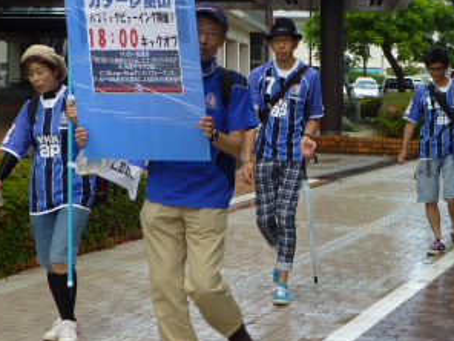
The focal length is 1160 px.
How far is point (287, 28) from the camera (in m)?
7.293
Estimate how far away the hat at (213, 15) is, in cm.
512.3
